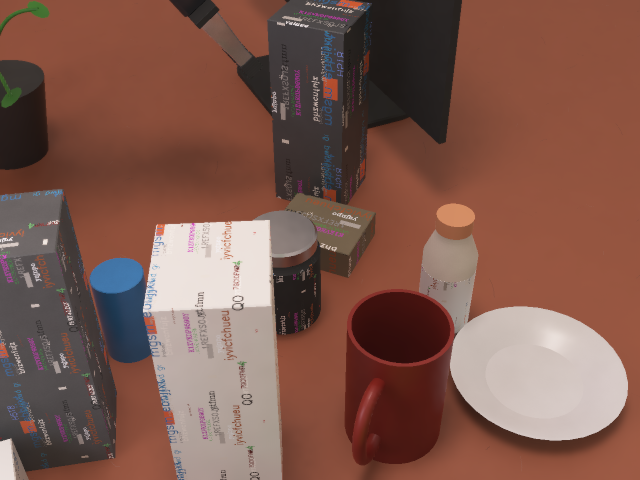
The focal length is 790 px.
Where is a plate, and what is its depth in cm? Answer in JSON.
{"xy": [538, 373], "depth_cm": 65.6}
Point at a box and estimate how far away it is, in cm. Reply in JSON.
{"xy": [320, 97], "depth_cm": 75.0}
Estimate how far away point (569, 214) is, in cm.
82.8
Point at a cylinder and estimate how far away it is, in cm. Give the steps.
Position in the image: (121, 308)
Endpoints: (112, 259), (137, 361)
Size in pixels = √((137 - 112)² + (361 - 259)²) = 105 px
True size ≈ 9.2 cm
Depth = focal length × true size / size in pixels = 790 × 9.2 / 105 = 69.2 cm
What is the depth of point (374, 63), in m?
0.86
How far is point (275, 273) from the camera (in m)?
0.65
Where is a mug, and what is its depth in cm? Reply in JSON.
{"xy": [396, 385], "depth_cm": 53.6}
